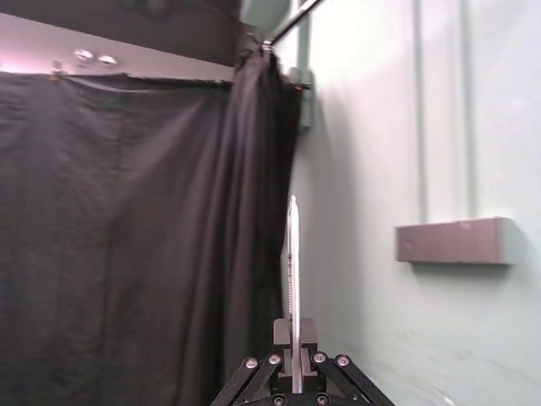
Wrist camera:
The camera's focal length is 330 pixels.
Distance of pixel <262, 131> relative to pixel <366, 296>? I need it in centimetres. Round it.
It's about 63 centimetres.
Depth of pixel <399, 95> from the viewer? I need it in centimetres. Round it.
The camera is 91 centimetres from pixel <399, 95>.
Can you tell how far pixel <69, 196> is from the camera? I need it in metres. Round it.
About 1.25 metres.
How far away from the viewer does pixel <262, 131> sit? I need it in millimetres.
1146 millimetres, roughly.
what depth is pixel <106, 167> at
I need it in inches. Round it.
Roughly 50 inches.
